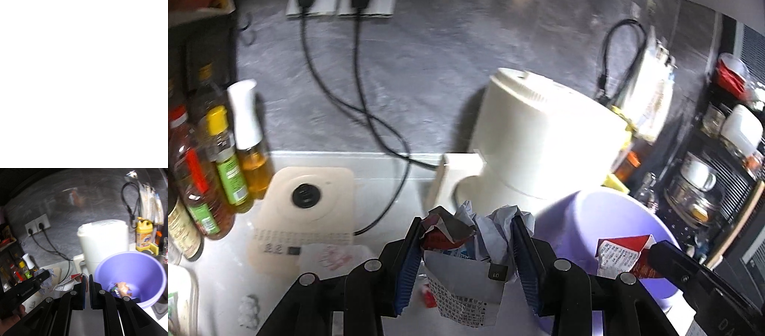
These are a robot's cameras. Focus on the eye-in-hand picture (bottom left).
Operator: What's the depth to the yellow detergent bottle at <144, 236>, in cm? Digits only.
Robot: 41.0
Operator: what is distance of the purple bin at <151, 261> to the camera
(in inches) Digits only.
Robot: 7.0
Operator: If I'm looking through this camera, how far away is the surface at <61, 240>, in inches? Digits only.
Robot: 18.9
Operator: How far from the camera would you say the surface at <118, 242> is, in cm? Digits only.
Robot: 25.4
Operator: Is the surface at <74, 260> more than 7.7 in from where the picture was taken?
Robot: Yes
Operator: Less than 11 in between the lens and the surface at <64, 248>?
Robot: No
